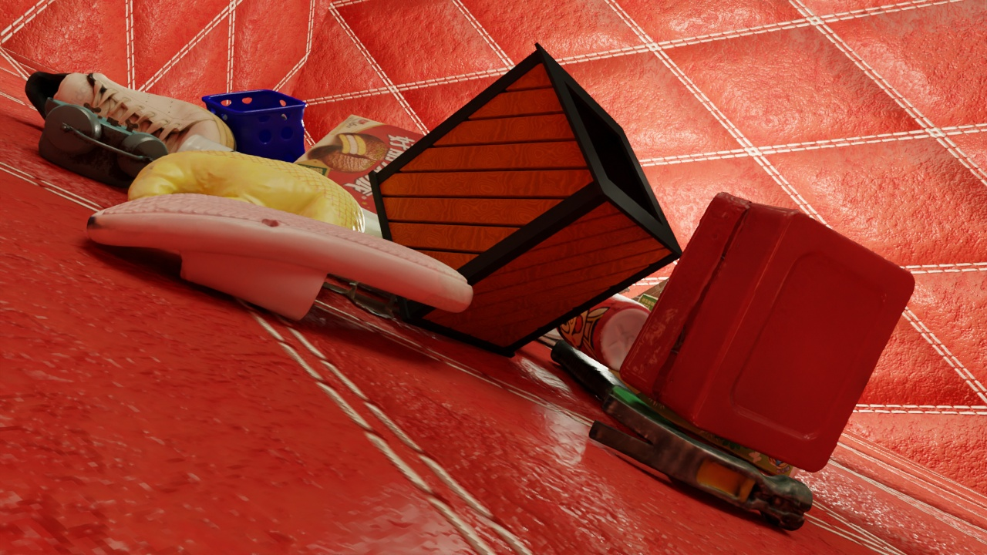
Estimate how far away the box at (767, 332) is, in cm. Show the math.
Opposite edges: (820, 222), (715, 434)
Real size across the line of sight ≈ 16.4 cm
Apparent size = √((820 − 715)² + (434 − 222)²) = 237 px
Focal length ≈ 710 px
Distance = focal length × real size / apparent size = 710 × 16.4 / 237 = 49.1 cm
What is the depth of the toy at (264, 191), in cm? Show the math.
Opposite edges: (134, 179), (362, 209)
Real size across the line of sight ≈ 17.2 cm
Apparent size = √((362 − 134)² + (209 − 179)²) = 230 px
Distance = focal length × real size / apparent size = 710 × 17.2 / 230 = 53.1 cm
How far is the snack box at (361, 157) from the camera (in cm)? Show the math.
Opposite edges: (413, 132), (364, 208)
Real size across the line of sight ≈ 9.9 cm
Apparent size = √((413 − 364)² + (208 − 132)²) = 90 px
Distance = focal length × real size / apparent size = 710 × 9.9 / 90 = 78.1 cm
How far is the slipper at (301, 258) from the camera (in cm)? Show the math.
Opposite edges: (95, 212), (464, 309)
Real size across the line of sight ≈ 22.7 cm
Apparent size = √((464 − 95)² + (309 − 212)²) = 382 px
Distance = focal length × real size / apparent size = 710 × 22.7 / 382 = 42.2 cm
